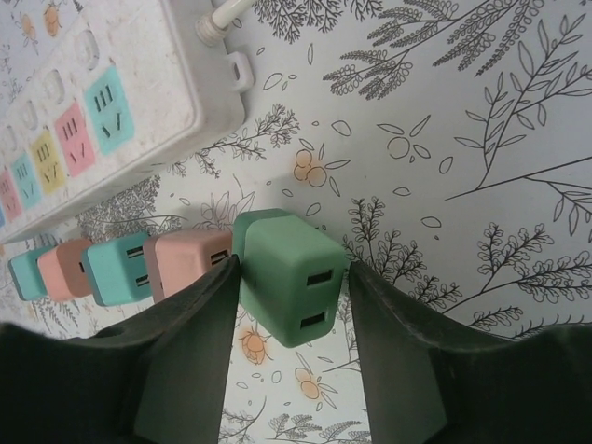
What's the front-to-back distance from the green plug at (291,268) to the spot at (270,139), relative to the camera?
1.6 inches
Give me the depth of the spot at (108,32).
6.4 inches
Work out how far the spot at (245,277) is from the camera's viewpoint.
5.9 inches
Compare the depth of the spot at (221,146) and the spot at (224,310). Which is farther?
The spot at (221,146)
